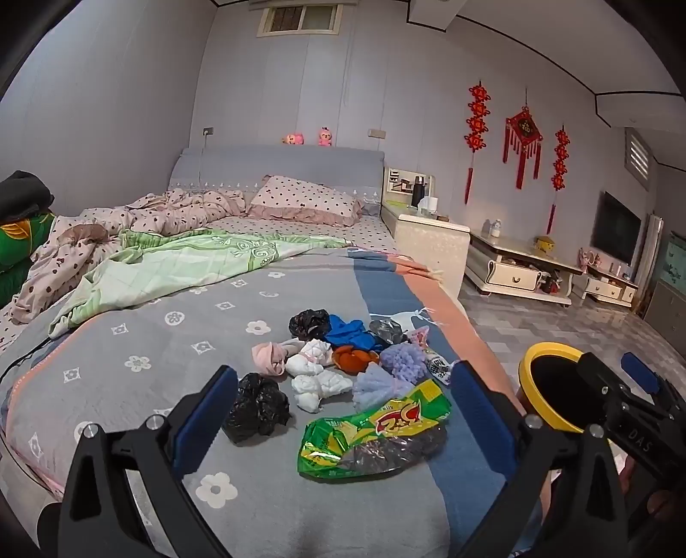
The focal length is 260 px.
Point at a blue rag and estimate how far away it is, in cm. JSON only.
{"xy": [353, 334], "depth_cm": 41.6}
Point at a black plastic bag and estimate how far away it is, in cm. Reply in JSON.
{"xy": [260, 405], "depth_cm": 24.6}
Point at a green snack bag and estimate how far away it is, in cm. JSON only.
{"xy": [386, 438], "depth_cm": 20.1}
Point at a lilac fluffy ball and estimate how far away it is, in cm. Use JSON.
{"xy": [406, 361], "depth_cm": 35.6}
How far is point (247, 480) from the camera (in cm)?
19.8
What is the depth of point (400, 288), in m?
0.672
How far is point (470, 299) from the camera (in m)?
1.964
